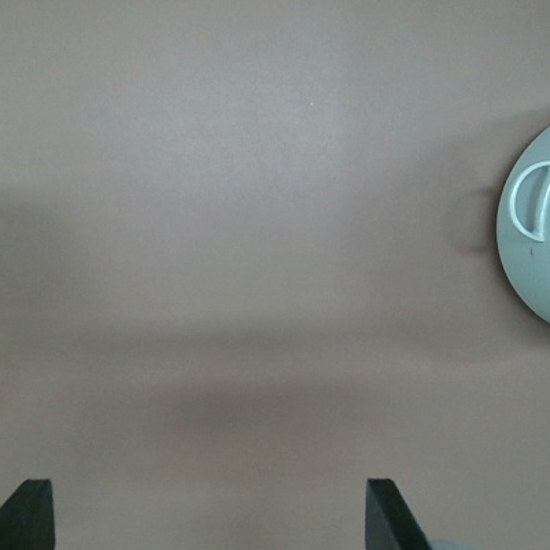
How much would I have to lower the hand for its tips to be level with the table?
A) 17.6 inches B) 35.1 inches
A) 17.6 inches

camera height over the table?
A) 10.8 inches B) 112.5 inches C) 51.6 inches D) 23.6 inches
D) 23.6 inches

